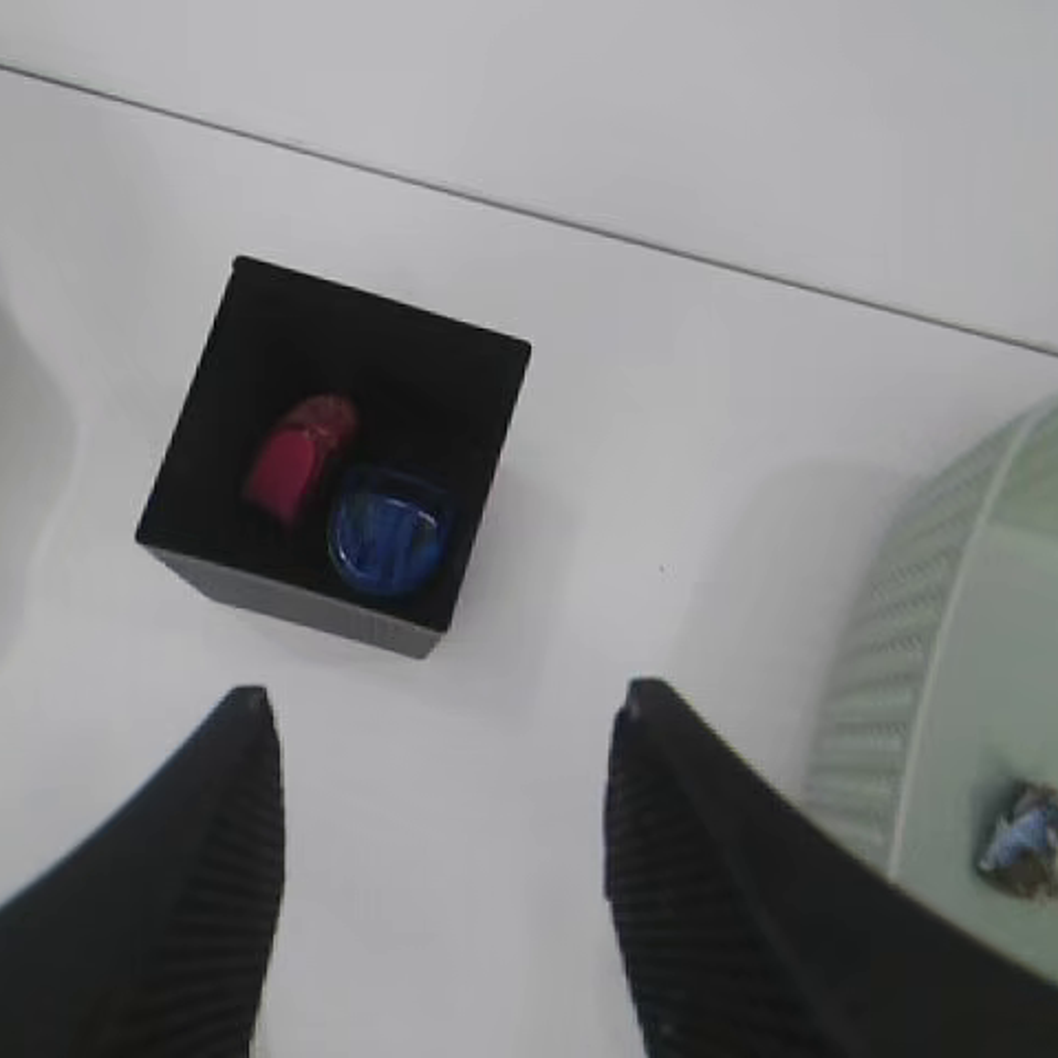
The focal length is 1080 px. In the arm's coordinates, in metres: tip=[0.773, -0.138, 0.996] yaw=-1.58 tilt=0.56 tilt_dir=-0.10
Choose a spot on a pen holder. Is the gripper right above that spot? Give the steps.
Pen holder: pixel (217, 364)
Spot straight below the gripper: (388, 662)
Error right in the picture ≈ -0.041 m
Error up in the picture ≈ 0.069 m
Picture right, in the arm's axes = (cos(yaw), sin(yaw)) = (cos(-1.58), sin(-1.58)) = (-0.009, -1.000)
Picture up, in the arm's axes = (-sin(yaw), cos(yaw)) = (1.000, -0.009)
Move = error right × picture right + error up × picture up = -0.041 × (-0.009, -1.000) + 0.069 × (1.000, -0.009) = (0.069, 0.040) m
Goal = tip + move = (0.773, -0.138) + (0.069, 0.040) = (0.842, -0.098) m
Distance to move = √(0.069² + 0.040²) = 0.080 m
Lined up (within 0.02 m)? 0.080 ≥ 0.02, so no
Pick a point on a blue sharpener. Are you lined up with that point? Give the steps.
Blue sharpener: pixel (389, 534)
Spot straight below the gripper: (388, 662)
Error right in the picture ≈ 0.000 m
Error up in the picture ≈ 0.037 m
Picture right, in the arm's axes = (cos(yaw), sin(yaw)) = (cos(-1.58), sin(-1.58)) = (-0.009, -1.000)
Picture up, in the arm's axes = (-sin(yaw), cos(yaw)) = (1.000, -0.009)
Move = error right × picture right + error up × picture up = 0.000 × (-0.009, -1.000) + 0.037 × (1.000, -0.009) = (0.037, 0.000) m
Goal = tip + move = (0.773, -0.138) + (0.037, 0.000) = (0.810, -0.138) m
Distance to move = √(0.037² + 0.000²) = 0.037 m
Lined up (within 0.02 m)? 0.037 ≥ 0.02, so no
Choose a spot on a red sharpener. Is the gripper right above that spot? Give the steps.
Red sharpener: pixel (296, 461)
Spot straight below the gripper: (388, 662)
Error right in the picture ≈ -0.025 m
Error up in the picture ≈ 0.053 m
Picture right, in the arm's axes = (cos(yaw), sin(yaw)) = (cos(-1.58), sin(-1.58)) = (-0.009, -1.000)
Picture up, in the arm's axes = (-sin(yaw), cos(yaw)) = (1.000, -0.009)
Move = error right × picture right + error up × picture up = -0.025 × (-0.009, -1.000) + 0.053 × (1.000, -0.009) = (0.053, 0.025) m
Goal = tip + move = (0.773, -0.138) + (0.053, 0.025) = (0.826, -0.113) m
Distance to move = √(0.053² + 0.025²) = 0.059 m
Lined up (within 0.02 m)? 0.059 ≥ 0.02, so no
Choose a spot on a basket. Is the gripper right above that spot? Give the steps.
Basket: pixel (933, 640)
Spot straight below the gripper: (388, 662)
Error right in the picture ≈ 0.123 m
Error up in the picture ≈ 0.006 m
Picture right, in the arm's axes = (cos(yaw), sin(yaw)) = (cos(-1.58), sin(-1.58)) = (-0.009, -1.000)
Picture up, in the arm's axes = (-sin(yaw), cos(yaw)) = (1.000, -0.009)
Move = error right × picture right + error up × picture up = 0.123 × (-0.009, -1.000) + 0.006 × (1.000, -0.009) = (0.005, -0.123) m
Goal = tip + move = (0.773, -0.138) + (0.005, -0.123) = (0.778, -0.261) m
Distance to move = √(0.005² + (-0.123)²) = 0.123 m
Lined up (within 0.02 m)? 0.123 ≥ 0.02, so no
